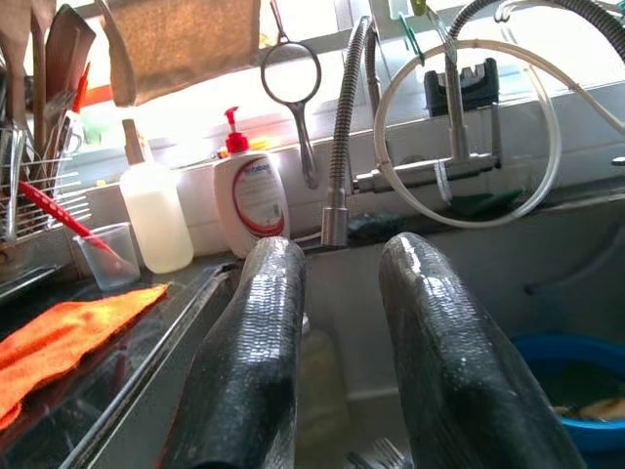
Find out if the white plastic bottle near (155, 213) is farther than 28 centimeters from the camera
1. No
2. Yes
2.
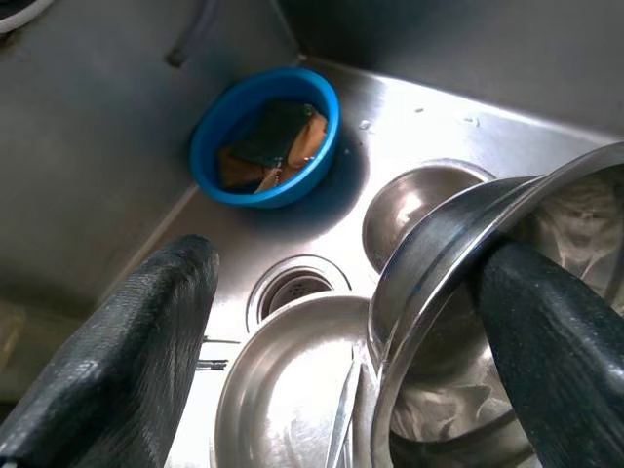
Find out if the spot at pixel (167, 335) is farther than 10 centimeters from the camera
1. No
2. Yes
1.
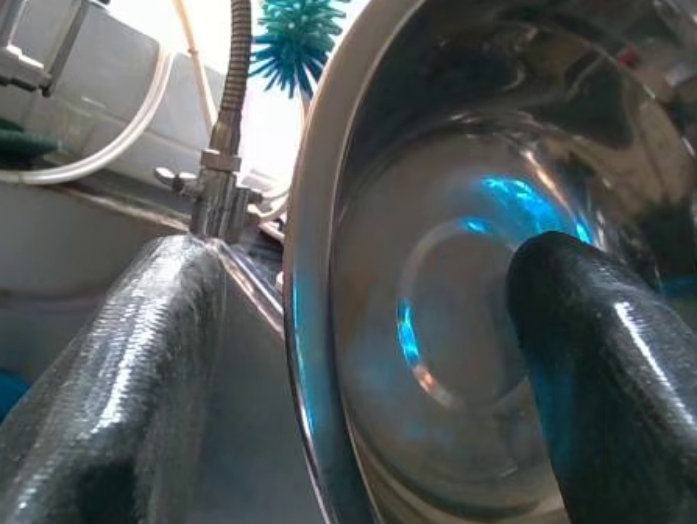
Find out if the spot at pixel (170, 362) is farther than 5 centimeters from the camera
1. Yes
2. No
1.
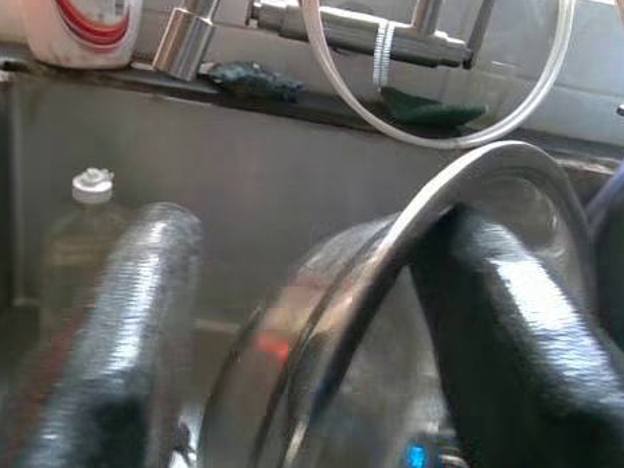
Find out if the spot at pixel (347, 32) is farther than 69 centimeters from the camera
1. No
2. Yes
1.
